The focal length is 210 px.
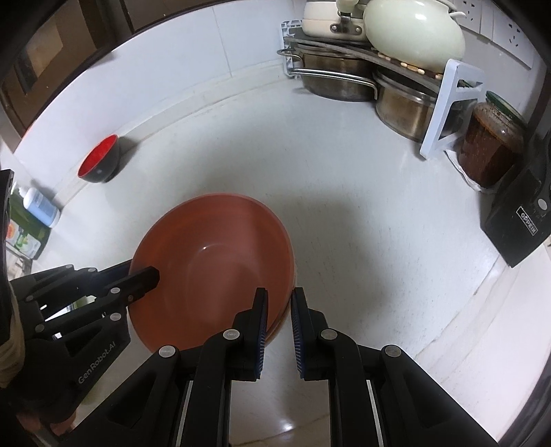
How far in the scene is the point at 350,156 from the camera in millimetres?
266

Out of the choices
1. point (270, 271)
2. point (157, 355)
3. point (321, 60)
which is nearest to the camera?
point (157, 355)

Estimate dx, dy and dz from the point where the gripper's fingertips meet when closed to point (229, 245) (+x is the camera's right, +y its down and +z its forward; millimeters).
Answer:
(-43, -29, 49)

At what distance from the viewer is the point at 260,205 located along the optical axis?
0.153 meters

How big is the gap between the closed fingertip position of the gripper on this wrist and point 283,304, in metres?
0.017

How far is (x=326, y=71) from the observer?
0.288m

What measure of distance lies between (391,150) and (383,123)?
0.080 meters

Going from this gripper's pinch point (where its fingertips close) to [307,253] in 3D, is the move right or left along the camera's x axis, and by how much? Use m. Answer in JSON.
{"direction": "right", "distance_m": 0.028}

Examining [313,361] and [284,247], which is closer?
[313,361]

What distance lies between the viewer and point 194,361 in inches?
2.57

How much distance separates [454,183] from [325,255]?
23.5 centimetres

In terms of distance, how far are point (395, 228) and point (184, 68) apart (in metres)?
0.495

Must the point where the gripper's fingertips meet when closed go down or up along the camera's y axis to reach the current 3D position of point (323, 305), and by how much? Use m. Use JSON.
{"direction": "down", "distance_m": 0.026}

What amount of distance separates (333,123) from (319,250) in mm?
233

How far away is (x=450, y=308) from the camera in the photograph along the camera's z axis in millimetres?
156

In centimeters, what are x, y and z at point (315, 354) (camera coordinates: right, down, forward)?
(1.4, 4.5, 7.1)

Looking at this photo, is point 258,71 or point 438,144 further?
point 258,71

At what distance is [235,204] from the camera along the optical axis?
0.164m

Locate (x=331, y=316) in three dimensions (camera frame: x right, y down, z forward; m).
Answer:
(0.047, 0.071, 0.176)

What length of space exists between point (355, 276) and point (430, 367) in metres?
0.127

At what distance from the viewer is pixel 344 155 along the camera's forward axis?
0.269 meters

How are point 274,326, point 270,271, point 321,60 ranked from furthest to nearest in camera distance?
point 321,60
point 270,271
point 274,326

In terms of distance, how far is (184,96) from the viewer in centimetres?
36.4

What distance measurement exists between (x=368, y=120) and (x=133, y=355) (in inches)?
19.23

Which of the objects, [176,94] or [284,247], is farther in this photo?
[176,94]

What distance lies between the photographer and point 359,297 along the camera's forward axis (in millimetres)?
181

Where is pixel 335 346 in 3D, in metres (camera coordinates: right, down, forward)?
(0.021, 0.040, 0.068)
